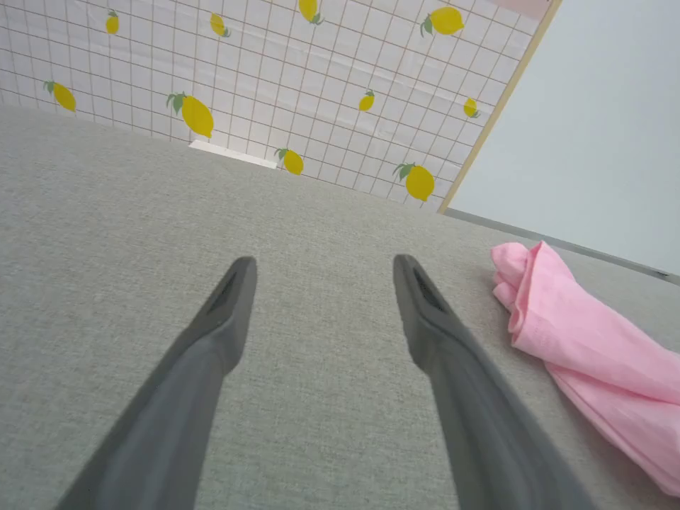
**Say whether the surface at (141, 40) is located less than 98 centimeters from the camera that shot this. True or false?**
true

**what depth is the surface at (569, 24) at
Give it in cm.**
approximately 76.9 centimeters

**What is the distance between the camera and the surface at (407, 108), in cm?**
approximately 74.6 centimeters

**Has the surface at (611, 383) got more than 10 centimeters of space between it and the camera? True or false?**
true

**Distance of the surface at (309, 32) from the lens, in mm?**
approximately 661 millimeters

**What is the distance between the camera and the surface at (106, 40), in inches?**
approximately 25.9 inches

